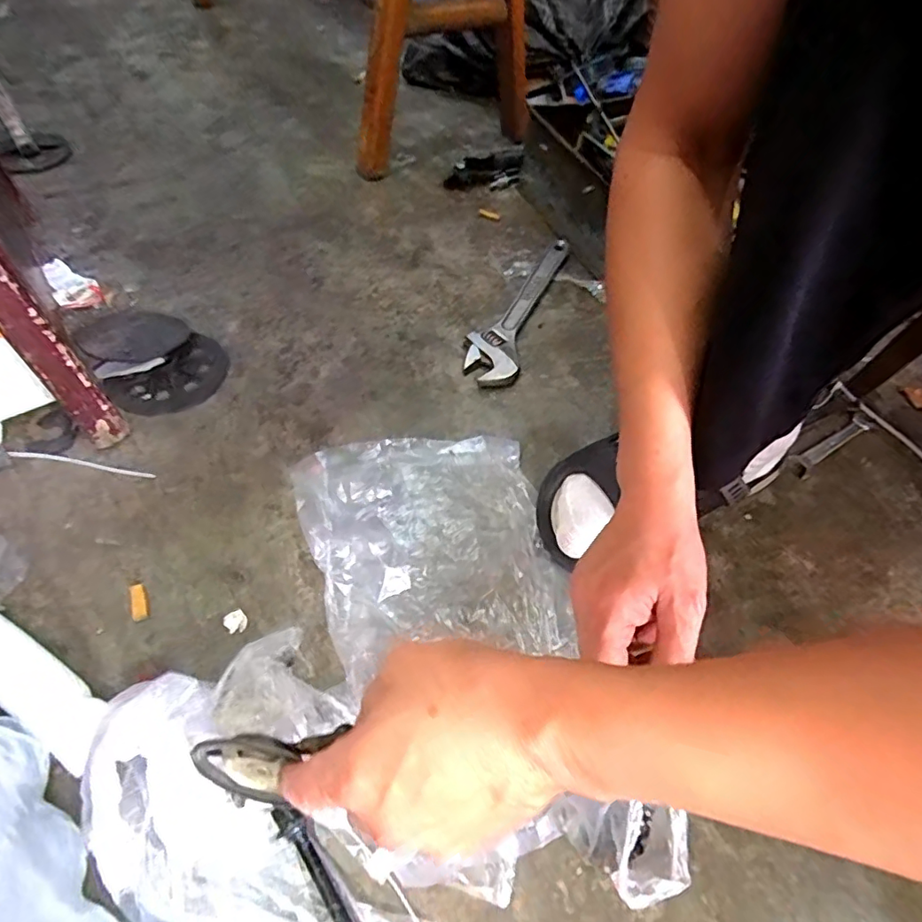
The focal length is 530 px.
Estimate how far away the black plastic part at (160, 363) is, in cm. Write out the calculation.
Edges: (82, 355), (228, 355)
Actual size across the view ~ 15.5 cm
Size in the image = 228 - 82 = 146 px
Depth = focal length * actual size / size in the image = 530 * 15.5 / 146 = 56.3 cm
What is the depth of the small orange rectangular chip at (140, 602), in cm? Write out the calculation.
Edges: (137, 583), (140, 621)
Actual size across the view ~ 3.0 cm
Size in the image = sqrt((140 - 137)**2 + (621 - 583)**2) = 38 px
Depth = focal length * actual size / size in the image = 530 * 3.0 / 38 = 41.8 cm
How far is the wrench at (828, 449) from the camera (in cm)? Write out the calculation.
Edges: (794, 473), (867, 417)
Actual size across the view ~ 9.9 cm
Size in the image = sqrt((867 - 794)**2 + (473 - 417)**2) = 92 px
Depth = focal length * actual size / size in the image = 530 * 9.9 / 92 = 57.0 cm
